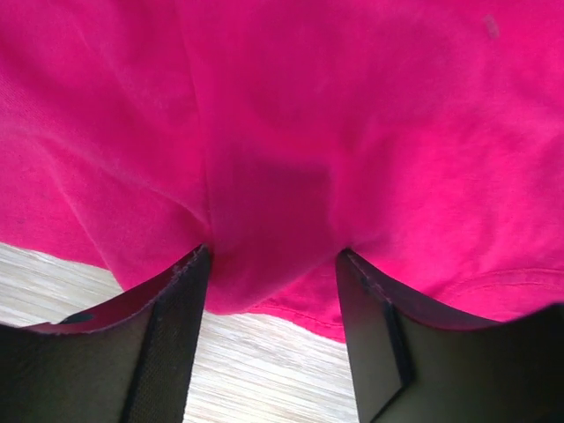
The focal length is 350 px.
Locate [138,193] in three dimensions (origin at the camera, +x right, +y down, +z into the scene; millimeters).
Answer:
(-60, -8, 145)

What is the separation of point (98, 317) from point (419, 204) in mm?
126

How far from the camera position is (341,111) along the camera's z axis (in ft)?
0.441

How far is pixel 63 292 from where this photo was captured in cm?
17.0

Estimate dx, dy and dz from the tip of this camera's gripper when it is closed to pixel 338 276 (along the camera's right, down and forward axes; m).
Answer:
(0.027, 0.008, -0.006)

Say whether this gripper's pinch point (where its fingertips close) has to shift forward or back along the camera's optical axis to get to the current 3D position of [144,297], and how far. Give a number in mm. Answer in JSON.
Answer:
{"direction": "back", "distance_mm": 58}

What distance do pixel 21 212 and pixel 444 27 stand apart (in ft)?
0.610

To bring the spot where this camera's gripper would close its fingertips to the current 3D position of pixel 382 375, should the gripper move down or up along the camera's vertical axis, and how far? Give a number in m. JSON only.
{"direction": "down", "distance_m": 0.023}

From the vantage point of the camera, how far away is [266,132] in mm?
135

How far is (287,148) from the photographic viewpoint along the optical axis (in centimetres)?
13.7

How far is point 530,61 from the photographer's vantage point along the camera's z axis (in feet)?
0.426

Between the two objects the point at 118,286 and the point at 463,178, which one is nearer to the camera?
the point at 463,178

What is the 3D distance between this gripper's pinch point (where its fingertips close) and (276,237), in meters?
0.008

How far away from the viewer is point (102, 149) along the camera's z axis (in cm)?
13.3

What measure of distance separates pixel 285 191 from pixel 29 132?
0.102 m

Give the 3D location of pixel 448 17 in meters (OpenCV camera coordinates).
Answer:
(0.058, -0.069, 0.121)

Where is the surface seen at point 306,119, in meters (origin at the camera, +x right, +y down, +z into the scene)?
(0.009, -0.037, 0.135)

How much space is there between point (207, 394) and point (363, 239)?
5.12 inches

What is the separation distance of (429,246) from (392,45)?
0.281 feet

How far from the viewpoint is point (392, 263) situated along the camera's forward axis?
157 millimetres

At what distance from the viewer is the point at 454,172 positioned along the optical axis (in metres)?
0.145

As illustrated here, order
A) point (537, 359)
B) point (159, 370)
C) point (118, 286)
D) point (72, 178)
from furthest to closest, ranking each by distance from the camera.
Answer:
point (118, 286), point (72, 178), point (159, 370), point (537, 359)

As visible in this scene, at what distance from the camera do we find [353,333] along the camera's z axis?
11.7 cm

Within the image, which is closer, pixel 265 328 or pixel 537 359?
pixel 537 359

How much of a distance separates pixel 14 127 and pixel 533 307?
9.60 inches

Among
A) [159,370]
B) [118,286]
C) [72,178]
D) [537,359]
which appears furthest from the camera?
[118,286]
